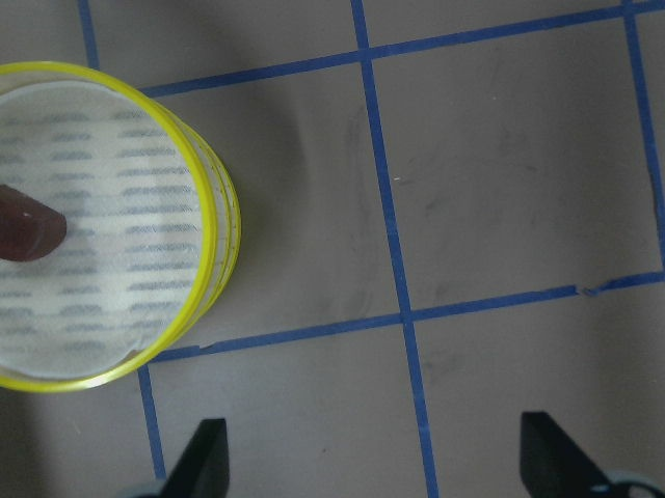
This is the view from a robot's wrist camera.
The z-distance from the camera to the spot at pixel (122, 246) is 13.7 in.
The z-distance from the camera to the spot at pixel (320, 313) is 17.0 in.
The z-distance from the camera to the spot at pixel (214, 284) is 13.7 in.
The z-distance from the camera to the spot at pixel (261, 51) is 16.8 in.
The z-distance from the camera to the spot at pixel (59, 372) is 13.1 in.
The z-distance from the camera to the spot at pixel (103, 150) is 13.7 in.
